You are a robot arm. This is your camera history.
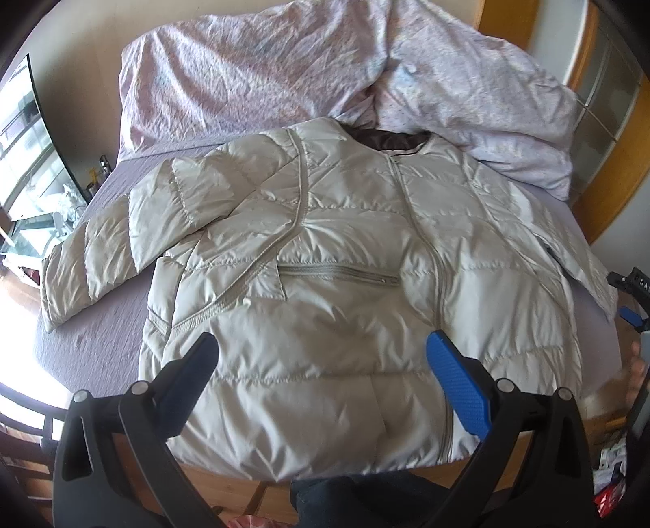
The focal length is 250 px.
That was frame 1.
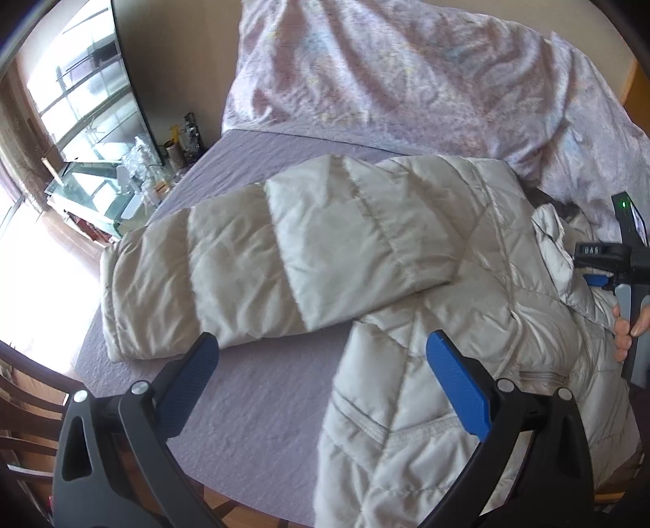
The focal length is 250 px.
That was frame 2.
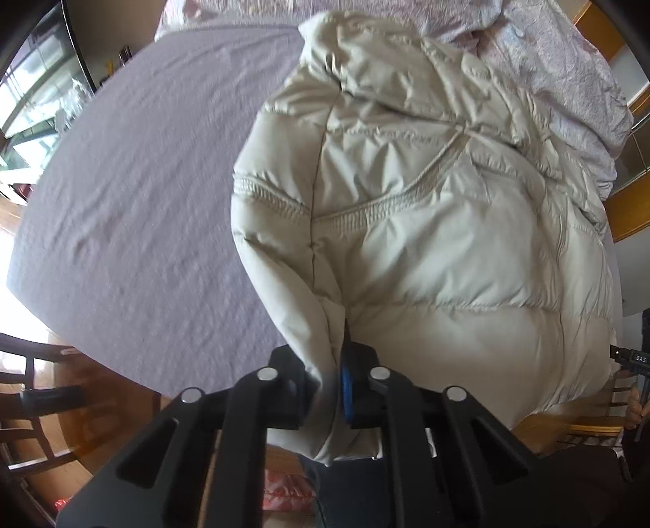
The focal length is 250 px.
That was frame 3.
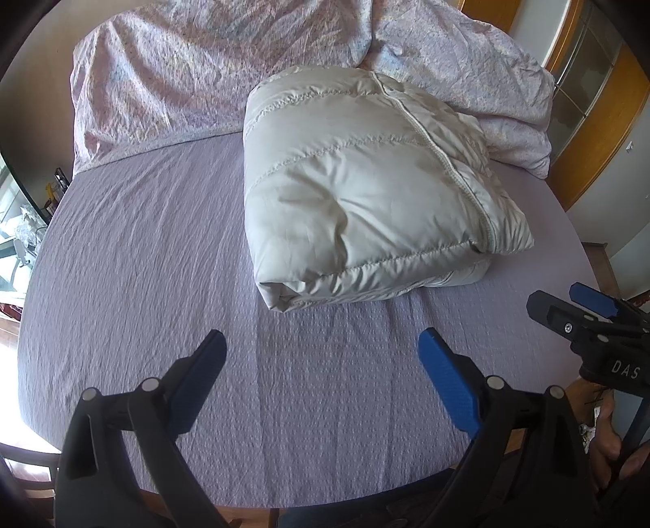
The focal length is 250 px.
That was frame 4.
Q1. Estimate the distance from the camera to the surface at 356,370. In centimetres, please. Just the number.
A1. 21.6

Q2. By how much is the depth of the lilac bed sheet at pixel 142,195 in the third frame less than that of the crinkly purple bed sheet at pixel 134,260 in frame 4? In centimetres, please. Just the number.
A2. 8.1

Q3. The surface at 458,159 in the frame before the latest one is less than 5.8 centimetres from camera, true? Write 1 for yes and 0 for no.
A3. 0

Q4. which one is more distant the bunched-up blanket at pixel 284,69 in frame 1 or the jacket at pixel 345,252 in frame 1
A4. bunched-up blanket

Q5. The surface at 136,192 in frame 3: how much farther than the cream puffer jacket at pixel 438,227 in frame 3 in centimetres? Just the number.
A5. 3.7

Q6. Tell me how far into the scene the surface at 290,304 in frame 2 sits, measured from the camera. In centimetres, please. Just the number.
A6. 21.2

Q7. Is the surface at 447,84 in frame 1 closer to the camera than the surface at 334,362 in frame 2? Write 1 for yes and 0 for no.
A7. 0

